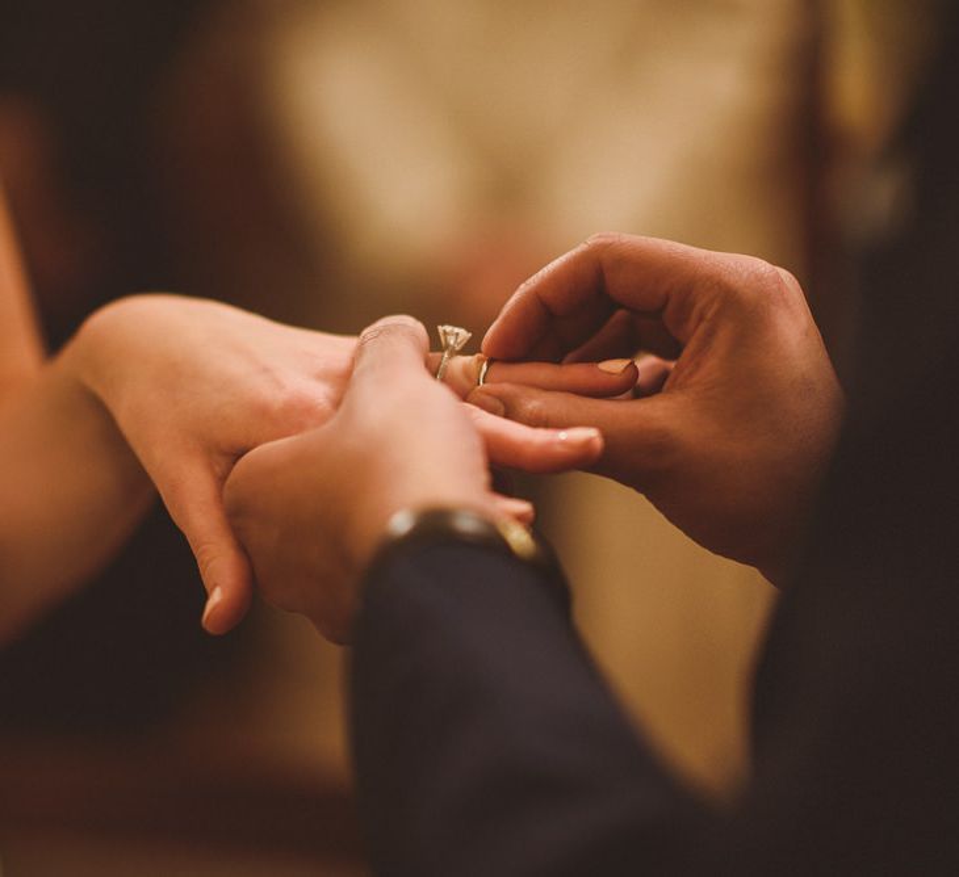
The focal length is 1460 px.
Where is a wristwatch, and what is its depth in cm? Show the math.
Position in the image: (464, 533)
Edges: (386, 525), (552, 550)
Apparent size = sqrt((552 - 386)^2 + (550 - 525)^2) = 168 px
Physical size ≈ 6.3 cm
Depth = focal length * physical size / apparent size = 1460 * 6.3 / 168 = 54.8 cm
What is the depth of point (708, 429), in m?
0.712
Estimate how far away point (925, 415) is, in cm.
47.5
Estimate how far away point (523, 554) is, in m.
0.561
